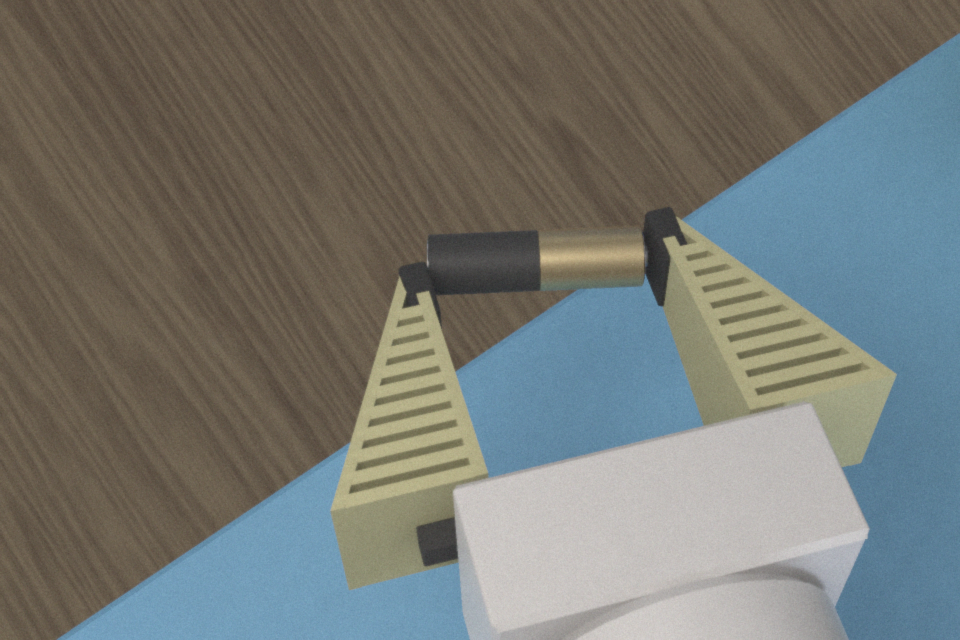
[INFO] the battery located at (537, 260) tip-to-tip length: 2 inches.
